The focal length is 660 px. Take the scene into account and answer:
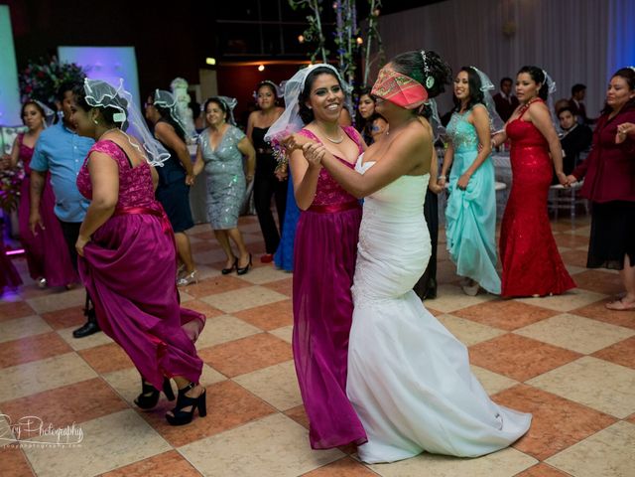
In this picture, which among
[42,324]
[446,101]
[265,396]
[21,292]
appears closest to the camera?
[265,396]

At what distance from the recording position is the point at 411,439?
8.46 feet

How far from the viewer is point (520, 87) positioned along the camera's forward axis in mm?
4500

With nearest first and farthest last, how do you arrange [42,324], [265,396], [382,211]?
[382,211]
[265,396]
[42,324]

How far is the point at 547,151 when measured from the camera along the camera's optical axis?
15.2ft

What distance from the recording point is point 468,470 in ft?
8.13

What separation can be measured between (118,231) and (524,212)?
2.95m

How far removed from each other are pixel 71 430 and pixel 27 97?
8.41 metres

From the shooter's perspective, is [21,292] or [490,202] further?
[21,292]

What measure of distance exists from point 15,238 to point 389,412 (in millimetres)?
6815

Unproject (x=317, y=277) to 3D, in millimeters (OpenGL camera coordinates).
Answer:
(-2, -159, -2666)

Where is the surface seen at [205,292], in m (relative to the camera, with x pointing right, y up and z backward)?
(-0.91, -0.44, -5.38)

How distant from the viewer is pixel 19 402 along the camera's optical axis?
11.1 feet

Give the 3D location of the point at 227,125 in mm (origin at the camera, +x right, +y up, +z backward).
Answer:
(-808, 1013, -5910)

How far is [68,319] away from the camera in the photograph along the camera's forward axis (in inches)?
191

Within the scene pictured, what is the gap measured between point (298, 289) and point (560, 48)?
11.7 m

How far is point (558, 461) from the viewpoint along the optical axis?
8.21 ft

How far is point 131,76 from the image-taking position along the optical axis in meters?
13.2

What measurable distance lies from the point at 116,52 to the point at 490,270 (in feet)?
34.3

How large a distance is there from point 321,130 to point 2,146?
636cm

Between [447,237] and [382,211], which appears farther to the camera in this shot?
[447,237]

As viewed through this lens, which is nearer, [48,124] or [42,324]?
[42,324]

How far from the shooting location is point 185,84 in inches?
329
